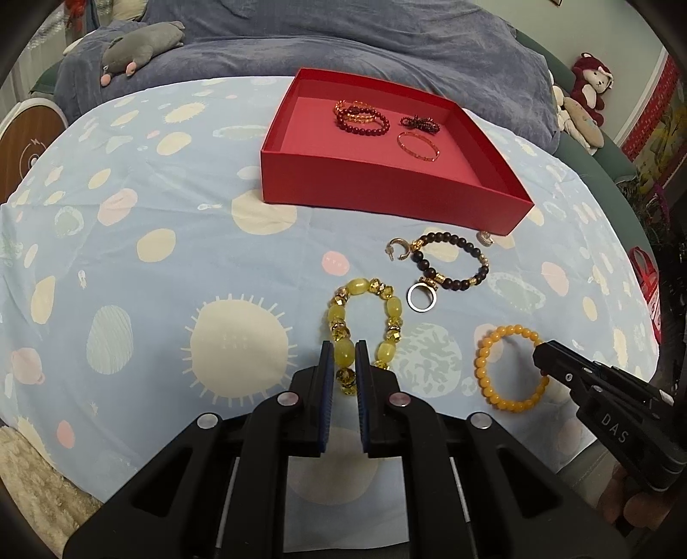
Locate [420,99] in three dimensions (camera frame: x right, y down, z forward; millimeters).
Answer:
(115, -269, 318)

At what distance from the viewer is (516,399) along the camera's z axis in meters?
0.151

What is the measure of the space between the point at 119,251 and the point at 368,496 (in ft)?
0.788

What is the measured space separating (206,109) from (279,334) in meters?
0.333

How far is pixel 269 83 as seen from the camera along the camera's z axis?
1.126 ft

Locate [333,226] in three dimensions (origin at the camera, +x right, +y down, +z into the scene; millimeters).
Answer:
(-8, -40, 198)

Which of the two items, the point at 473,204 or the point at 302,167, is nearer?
the point at 302,167

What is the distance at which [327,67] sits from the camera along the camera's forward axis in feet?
2.125

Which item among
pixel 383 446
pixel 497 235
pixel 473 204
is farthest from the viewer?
pixel 497 235

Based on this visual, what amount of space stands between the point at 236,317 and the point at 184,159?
185mm

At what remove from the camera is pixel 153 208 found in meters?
0.177

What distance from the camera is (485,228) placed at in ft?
0.741

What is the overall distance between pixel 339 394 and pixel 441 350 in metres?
0.074

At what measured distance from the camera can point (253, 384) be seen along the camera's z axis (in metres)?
0.132

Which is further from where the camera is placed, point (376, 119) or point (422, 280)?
point (376, 119)

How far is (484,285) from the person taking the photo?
0.650 feet

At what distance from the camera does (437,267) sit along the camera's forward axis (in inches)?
7.74
